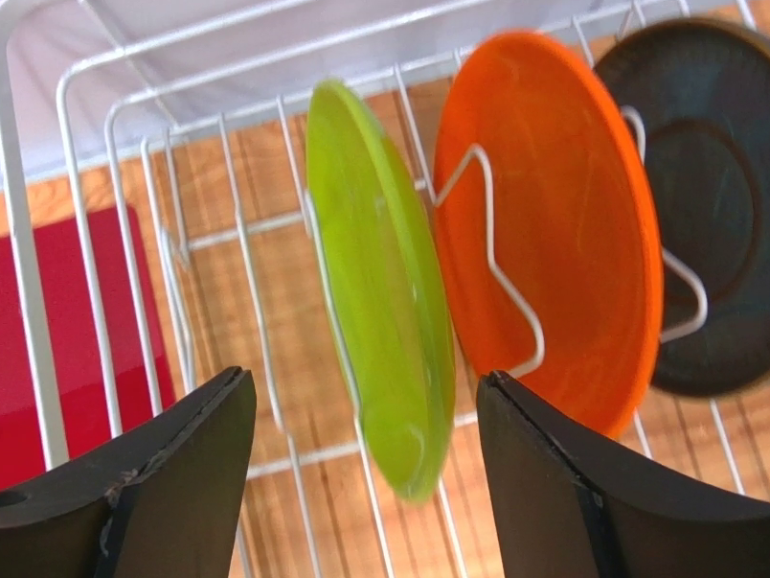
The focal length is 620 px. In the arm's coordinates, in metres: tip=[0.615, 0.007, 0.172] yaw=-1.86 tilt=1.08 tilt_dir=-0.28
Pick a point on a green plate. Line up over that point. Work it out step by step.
Green plate: pixel (397, 252)
Going straight down, the gripper lands at: (371, 405)
Error right in the picture ≈ 0.010 m
Error up in the picture ≈ 0.034 m
Picture right, in the arm's axes = (cos(yaw), sin(yaw)) = (cos(-1.86), sin(-1.86)) = (-0.285, -0.958)
Picture up, in the arm's axes = (-sin(yaw), cos(yaw)) = (0.958, -0.285)
Move = error right × picture right + error up × picture up = 0.010 × (-0.285, -0.958) + 0.034 × (0.958, -0.285) = (0.030, -0.019) m
New position = tip + move = (0.615, 0.007) + (0.030, -0.019) = (0.645, -0.012) m
Length of the move = √(0.030² + (-0.019)²) = 0.036 m
Lined up before moving (within 0.02 m)? 0.036 ≥ 0.02, so no
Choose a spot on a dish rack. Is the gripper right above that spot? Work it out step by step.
Dish rack: pixel (364, 571)
Going straight down, the gripper lands at: (371, 405)
Error right in the picture ≈ -0.004 m
Error up in the picture ≈ -0.075 m
Picture right, in the arm's axes = (cos(yaw), sin(yaw)) = (cos(-1.86), sin(-1.86)) = (-0.285, -0.958)
Picture up, in the arm's axes = (-sin(yaw), cos(yaw)) = (0.958, -0.285)
Move = error right × picture right + error up × picture up = -0.004 × (-0.285, -0.958) + (-0.075) × (0.958, -0.285) = (-0.071, 0.025) m
New position = tip + move = (0.615, 0.007) + (-0.071, 0.025) = (0.544, 0.032) m
Length of the move = √((-0.071)² + 0.025²) = 0.075 m
Lined up (within 0.02 m)? 0.075 ≥ 0.02, so no
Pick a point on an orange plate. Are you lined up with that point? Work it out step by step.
Orange plate: pixel (530, 106)
Going straight down, the gripper lands at: (371, 405)
Error right in the picture ≈ 0.055 m
Error up in the picture ≈ 0.095 m
Picture right, in the arm's axes = (cos(yaw), sin(yaw)) = (cos(-1.86), sin(-1.86)) = (-0.285, -0.958)
Picture up, in the arm's axes = (-sin(yaw), cos(yaw)) = (0.958, -0.285)
Move = error right × picture right + error up × picture up = 0.055 × (-0.285, -0.958) + 0.095 × (0.958, -0.285) = (0.075, -0.080) m
New position = tip + move = (0.615, 0.007) + (0.075, -0.080) = (0.690, -0.073) m
Length of the move = √(0.075² + (-0.080)²) = 0.110 m
Lined up (within 0.02 m)? 0.110 ≥ 0.02, so no
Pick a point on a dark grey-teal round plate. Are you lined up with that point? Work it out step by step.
Dark grey-teal round plate: pixel (751, 178)
Going straight down, the gripper lands at: (371, 405)
Error right in the picture ≈ 0.127 m
Error up in the picture ≈ 0.069 m
Picture right, in the arm's axes = (cos(yaw), sin(yaw)) = (cos(-1.86), sin(-1.86)) = (-0.285, -0.958)
Picture up, in the arm's axes = (-sin(yaw), cos(yaw)) = (0.958, -0.285)
Move = error right × picture right + error up × picture up = 0.127 × (-0.285, -0.958) + 0.069 × (0.958, -0.285) = (0.030, -0.141) m
New position = tip + move = (0.615, 0.007) + (0.030, -0.141) = (0.645, -0.134) m
Length of the move = √(0.030² + (-0.141)²) = 0.144 m
Lined up (within 0.02 m)? 0.144 ≥ 0.02, so no
